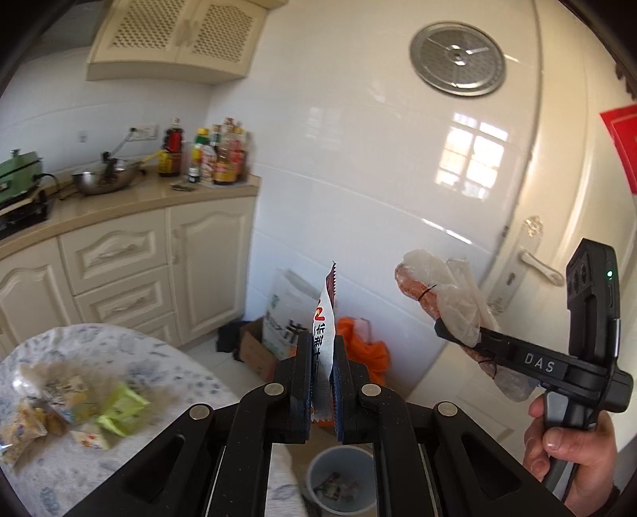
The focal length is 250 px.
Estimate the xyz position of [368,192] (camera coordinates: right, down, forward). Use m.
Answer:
(0.147, -0.268, 0.735)

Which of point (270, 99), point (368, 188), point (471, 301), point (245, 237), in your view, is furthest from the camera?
point (245, 237)

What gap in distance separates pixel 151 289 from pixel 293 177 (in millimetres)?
687

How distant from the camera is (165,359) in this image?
1.011 feet

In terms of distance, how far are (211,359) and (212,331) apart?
0.162m

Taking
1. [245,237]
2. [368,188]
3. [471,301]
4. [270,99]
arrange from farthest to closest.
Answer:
[245,237] → [270,99] → [368,188] → [471,301]

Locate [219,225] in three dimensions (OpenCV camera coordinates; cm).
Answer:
(-40.3, -21.5, 94.0)

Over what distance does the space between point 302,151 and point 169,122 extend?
2.657 feet

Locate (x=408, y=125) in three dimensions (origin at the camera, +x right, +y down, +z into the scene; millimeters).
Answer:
(252, -440, 590)

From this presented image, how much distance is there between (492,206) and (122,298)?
120.3 cm

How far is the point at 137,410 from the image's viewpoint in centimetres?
21.0

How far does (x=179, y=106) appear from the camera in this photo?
0.925m

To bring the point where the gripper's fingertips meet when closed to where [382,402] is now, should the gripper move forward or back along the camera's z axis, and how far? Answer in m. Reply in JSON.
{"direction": "back", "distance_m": 0.061}

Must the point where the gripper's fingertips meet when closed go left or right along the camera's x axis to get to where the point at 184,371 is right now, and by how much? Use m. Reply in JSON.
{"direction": "left", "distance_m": 0.194}

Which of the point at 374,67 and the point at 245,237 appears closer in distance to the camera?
the point at 374,67

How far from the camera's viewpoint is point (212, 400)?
11.03 inches

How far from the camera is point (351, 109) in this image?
2.187 ft

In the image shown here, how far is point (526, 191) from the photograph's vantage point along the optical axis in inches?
14.56

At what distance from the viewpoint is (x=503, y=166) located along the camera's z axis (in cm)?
47.1

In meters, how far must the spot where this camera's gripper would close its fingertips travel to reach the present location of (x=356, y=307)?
0.770

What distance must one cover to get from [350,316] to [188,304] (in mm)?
685

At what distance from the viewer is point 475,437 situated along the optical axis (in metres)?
0.049

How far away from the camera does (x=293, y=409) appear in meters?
0.070

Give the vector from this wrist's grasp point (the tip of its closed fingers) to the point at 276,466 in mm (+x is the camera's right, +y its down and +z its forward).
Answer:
(-50, 180, 96)

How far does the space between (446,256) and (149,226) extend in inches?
36.66

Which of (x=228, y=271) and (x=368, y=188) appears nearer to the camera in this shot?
(x=368, y=188)

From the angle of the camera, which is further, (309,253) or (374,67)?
(309,253)
